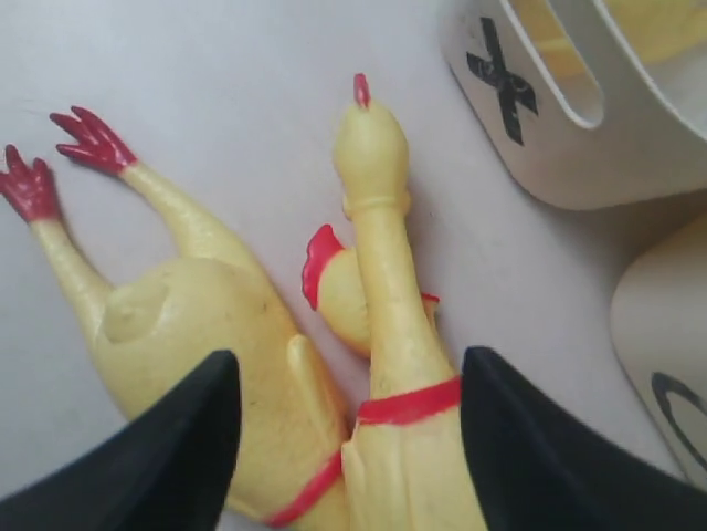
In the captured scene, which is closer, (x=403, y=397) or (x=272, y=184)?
(x=403, y=397)

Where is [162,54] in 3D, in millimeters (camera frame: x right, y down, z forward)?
(-105, -105, 306)

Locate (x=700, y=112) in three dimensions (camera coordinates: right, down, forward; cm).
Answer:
(20.6, -7.7, 32.3)

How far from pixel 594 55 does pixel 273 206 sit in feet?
0.576

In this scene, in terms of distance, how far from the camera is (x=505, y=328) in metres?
0.303

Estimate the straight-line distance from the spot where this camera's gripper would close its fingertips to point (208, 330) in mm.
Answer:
115

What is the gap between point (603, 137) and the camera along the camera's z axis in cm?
20.8

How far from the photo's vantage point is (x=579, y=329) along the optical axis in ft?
1.003

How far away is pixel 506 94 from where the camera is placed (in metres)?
0.262

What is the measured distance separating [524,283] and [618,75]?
0.488 feet

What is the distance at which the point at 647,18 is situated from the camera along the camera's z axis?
298 mm

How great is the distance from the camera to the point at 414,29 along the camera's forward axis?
0.318 m

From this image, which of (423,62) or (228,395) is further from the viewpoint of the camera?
(423,62)

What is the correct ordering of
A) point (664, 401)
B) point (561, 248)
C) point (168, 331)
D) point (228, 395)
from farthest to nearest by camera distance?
1. point (561, 248)
2. point (664, 401)
3. point (168, 331)
4. point (228, 395)

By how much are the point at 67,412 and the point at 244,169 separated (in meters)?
0.154

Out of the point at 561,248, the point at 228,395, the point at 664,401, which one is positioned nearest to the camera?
the point at 228,395

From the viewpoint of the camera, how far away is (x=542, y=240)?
30.9 centimetres

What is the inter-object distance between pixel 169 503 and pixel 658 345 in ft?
0.799

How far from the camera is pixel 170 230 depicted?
294 mm

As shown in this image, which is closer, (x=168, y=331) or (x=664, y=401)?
(x=168, y=331)

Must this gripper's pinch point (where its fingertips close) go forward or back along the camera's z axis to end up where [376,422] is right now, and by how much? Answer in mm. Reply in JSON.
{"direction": "forward", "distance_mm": 101}

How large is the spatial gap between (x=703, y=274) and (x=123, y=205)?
280mm

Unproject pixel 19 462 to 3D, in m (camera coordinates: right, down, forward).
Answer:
(-0.167, 0.110, 0.275)

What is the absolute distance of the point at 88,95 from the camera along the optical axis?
11.80 inches

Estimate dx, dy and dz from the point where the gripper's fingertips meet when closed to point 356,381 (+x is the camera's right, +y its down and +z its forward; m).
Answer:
(0.003, 0.042, 0.172)

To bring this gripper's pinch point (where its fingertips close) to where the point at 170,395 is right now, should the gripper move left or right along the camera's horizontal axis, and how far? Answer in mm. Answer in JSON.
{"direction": "left", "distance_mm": 31}

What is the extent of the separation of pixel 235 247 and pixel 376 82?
0.125 meters
